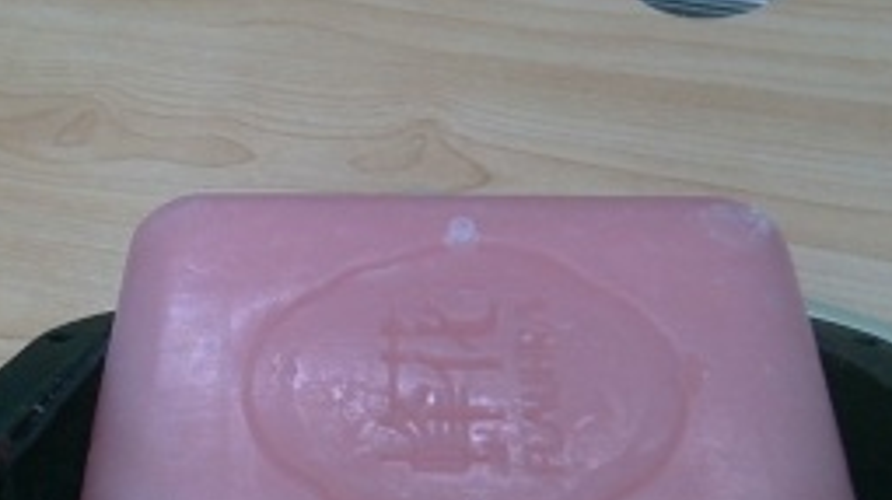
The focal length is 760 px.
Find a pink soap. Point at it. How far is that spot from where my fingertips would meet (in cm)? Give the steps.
Where the fingertips would meet: at (446, 383), depth ≈ 11.2 cm
Pink soap: at (470, 438), depth ≈ 7.4 cm
Ahead = object depth - fingertip depth = 7.4 - 11.2 = -3.8 cm
Right of the fingertips ≈ -0.1 cm
Down from the fingertips ≈ 0.3 cm
Total distance = √(ahead² + right² + down²) = √((-3.8)² + (-0.1)² + 0.3²) = 3.8 cm
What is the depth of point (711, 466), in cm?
7.3
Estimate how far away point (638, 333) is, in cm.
7.9
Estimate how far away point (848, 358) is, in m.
0.082
